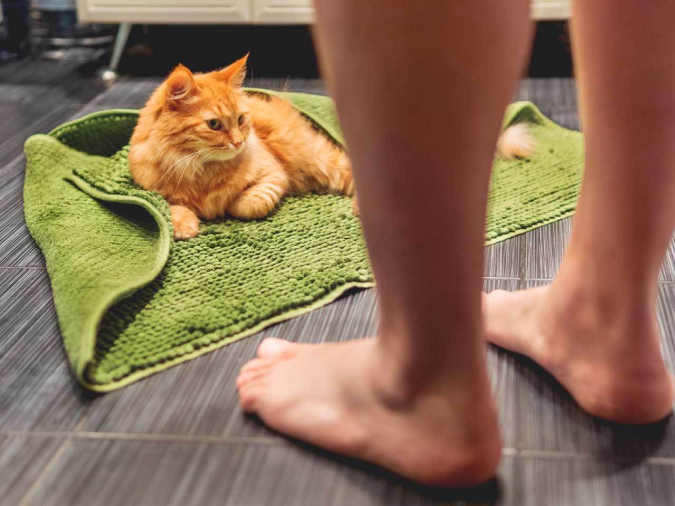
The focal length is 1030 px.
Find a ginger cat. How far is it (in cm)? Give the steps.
Location: (239, 149)
Edge pixels: (131, 144), (525, 154)
Apparent size = sqrt((525 - 131)^2 + (154 - 144)^2) = 394 px
Physical size: about 49.1 cm
Depth = focal length * physical size / apparent size = 1030 * 49.1 / 394 = 128.4 cm
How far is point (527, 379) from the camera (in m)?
0.96
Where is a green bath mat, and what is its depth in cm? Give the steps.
Location: (230, 260)
Edge pixels: (48, 269), (578, 187)
Apparent size = sqrt((578 - 48)^2 + (269 - 187)^2) = 536 px
Physical size: about 61.8 cm
Depth = focal length * physical size / apparent size = 1030 * 61.8 / 536 = 118.8 cm
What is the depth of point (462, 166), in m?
0.75
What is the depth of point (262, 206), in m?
1.27
